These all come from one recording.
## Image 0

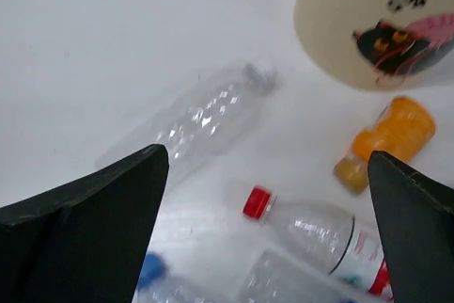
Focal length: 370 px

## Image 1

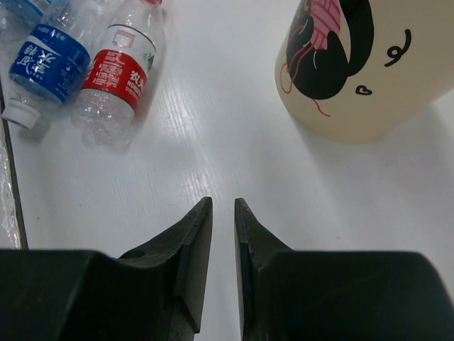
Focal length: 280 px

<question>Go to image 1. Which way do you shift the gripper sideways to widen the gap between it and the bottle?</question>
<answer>Right.</answer>
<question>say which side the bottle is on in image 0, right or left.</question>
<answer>Right.</answer>
